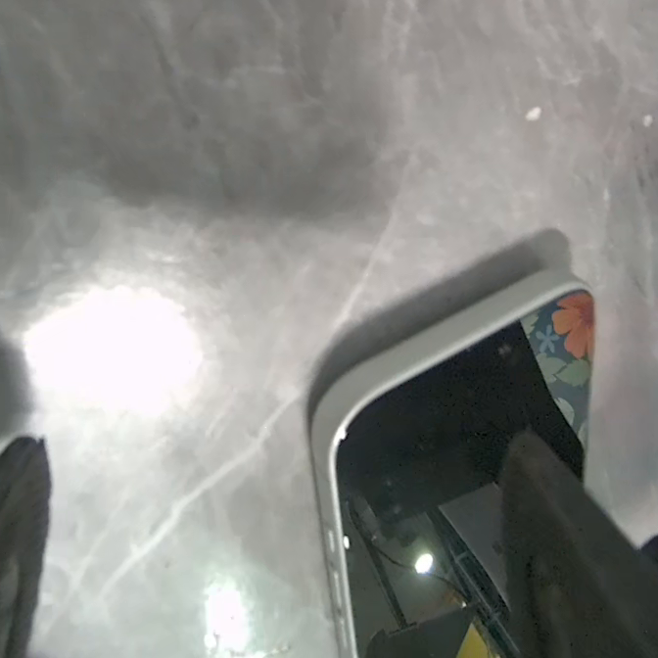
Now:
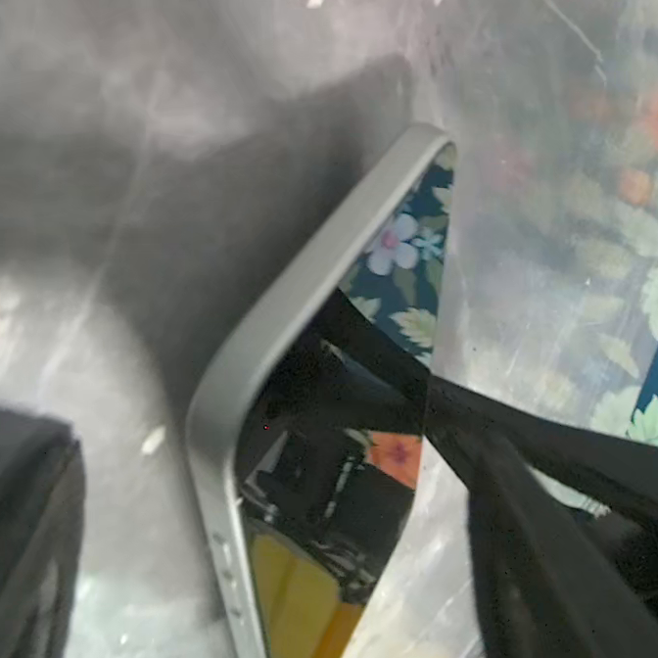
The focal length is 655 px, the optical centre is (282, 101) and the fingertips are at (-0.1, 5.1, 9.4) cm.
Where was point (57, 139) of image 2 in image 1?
[342, 191]
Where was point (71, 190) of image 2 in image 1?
[347, 228]
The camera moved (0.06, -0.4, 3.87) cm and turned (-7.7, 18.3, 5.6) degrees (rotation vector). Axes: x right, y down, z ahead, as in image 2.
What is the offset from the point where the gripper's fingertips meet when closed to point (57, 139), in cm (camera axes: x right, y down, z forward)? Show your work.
Same point in image 1: (342, 191)
Lens distortion: small
Corrected for the turn = (342, 191) rotated by (7.7, -18.3, -5.6) degrees = (135, 107)
Shift in x = 135 − 57 = 78 px
Pixels from centre = 135 − 282 = -147 px
Depth = (focal length × move right − pixels from centre × move ahead) / shift = (655 × 0.06 − (-147) × 3.87) / 78 = (39.3 − (-568.89)) / 78 = 608.19 / 78 = 7.8 cm
Right of the camera = (x − centre x) × depth / focal length = (57 − 282) × 7.8 / 655 = -2.7 cm
Down from the camera = (y − centre y) × depth / focal length = (139 − 101) × 7.8 / 655 = 0.5 cm
Offset = (right, down, depth) − fingertips = (-2.7, 0.5, 7.8) − (-0.1, 5.1, 9.4) = (-2.6, -4.6, -1.6) cm
Between the fingers? no
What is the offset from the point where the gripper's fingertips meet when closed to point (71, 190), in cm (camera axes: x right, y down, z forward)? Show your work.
Same point in image 1: (347, 228)
Lens distortion: small
Corrected for the turn = (347, 228) rotated by (7.7, -18.3, -5.6) degrees = (144, 143)
Shift in x = 144 − 71 = 73 px
Pixels from centre = 144 − 282 = -138 px
Depth = (focal length × move right − pixels from centre × move ahead) / shift = (655 × 0.06 − (-138) × 3.87) / 73 = (39.3 − (-534.06)) / 73 = 573.36 / 73 = 7.9 cm
Right of the camera = (x − centre x) × depth / focal length = (71 − 282) × 7.9 / 655 = -2.5 cm
Down from the camera = (y − centre y) × depth / focal length = (190 − 101) × 7.9 / 655 = 1.1 cm
Offset = (right, down, depth) − fingertips = (-2.5, 1.1, 7.9) − (-0.1, 5.1, 9.4) = (-2.4, -4.0, -1.5) cm
Between the fingers? no
